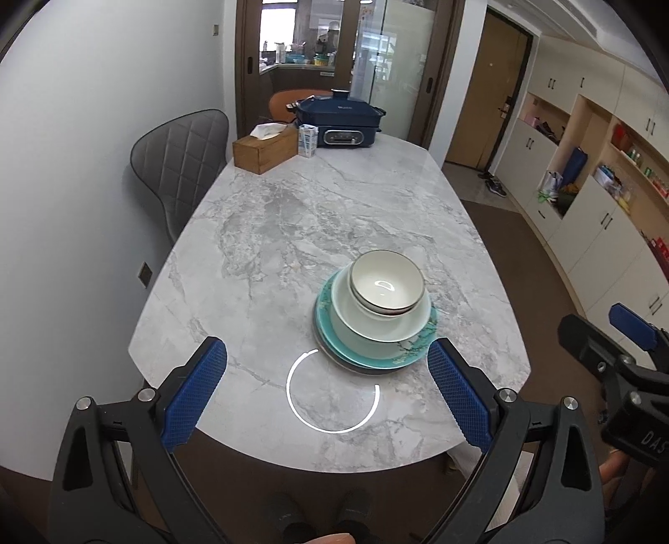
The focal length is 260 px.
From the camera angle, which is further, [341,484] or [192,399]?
[341,484]

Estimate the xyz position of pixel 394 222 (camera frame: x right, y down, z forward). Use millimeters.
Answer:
(177, -124, 657)

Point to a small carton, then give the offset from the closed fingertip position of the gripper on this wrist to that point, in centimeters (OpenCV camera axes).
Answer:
(307,140), offset (-6.8, -47.9, 68.2)

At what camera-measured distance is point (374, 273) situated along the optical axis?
1.304ft

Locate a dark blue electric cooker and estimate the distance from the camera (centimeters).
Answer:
[338,121], 85.1 centimeters

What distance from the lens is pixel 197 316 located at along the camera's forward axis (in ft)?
1.404

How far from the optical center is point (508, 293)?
1.769 meters

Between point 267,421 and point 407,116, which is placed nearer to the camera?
point 267,421

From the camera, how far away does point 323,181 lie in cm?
75.4

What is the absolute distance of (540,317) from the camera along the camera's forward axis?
1.635m

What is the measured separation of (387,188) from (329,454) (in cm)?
72.7

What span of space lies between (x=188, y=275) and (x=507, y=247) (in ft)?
9.029

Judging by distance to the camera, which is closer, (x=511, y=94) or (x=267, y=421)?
(x=267, y=421)

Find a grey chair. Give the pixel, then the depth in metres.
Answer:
(180, 168), 0.868 metres

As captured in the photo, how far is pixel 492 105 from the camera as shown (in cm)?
262.8

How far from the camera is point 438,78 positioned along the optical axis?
1680 millimetres

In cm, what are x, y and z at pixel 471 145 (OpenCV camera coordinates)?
(221.7, -189.4, 317.2)

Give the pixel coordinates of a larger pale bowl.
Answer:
[378, 324]

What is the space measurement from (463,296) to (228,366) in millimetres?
494

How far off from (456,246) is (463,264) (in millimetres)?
62

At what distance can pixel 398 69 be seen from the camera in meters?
1.748

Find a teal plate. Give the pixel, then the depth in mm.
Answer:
(412, 354), 382 mm

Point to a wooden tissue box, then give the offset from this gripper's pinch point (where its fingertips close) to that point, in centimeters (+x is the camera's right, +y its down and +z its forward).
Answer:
[265,149], offset (-18.9, -40.3, 58.4)
